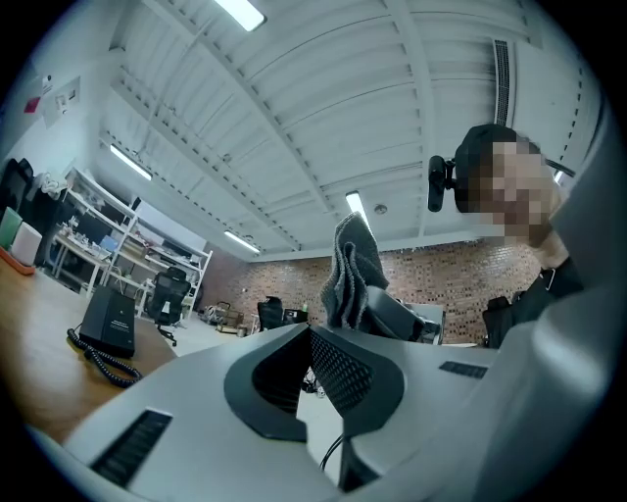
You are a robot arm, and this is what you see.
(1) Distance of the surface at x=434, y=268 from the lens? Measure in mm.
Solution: Close to 2648 mm.
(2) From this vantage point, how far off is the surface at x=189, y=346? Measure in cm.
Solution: Roughly 185.7 cm.
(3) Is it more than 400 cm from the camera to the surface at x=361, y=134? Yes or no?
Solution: No.
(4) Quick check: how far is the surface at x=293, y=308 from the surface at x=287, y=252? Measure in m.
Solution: That's roughly 1.843 m.
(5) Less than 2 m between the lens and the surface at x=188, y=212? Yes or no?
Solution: No.
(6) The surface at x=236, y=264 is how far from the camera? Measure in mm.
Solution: Close to 5606 mm.
